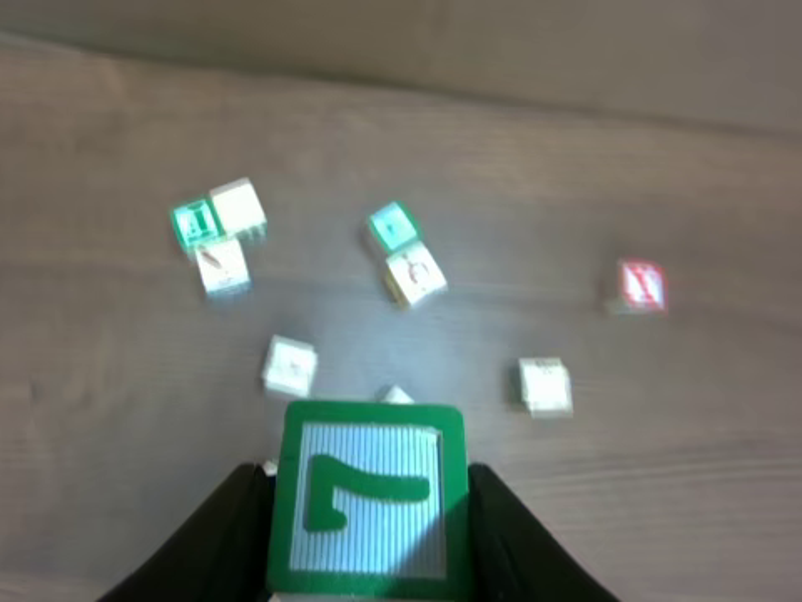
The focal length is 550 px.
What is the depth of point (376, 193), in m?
0.419
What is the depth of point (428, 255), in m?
0.381
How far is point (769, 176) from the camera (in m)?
0.455
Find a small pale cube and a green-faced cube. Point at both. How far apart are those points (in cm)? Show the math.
Small pale cube: pixel (293, 358), depth: about 36.1 cm
Green-faced cube: pixel (393, 228), depth: about 38.3 cm
Gap across the image: about 11.2 cm
Depth gap = 38.3 - 36.1 = 2.2 cm
Total distance = sqrt(gap across the image^2 + depth gap^2) = sqrt(11.2^2 + 2.2^2) = 11.4 cm
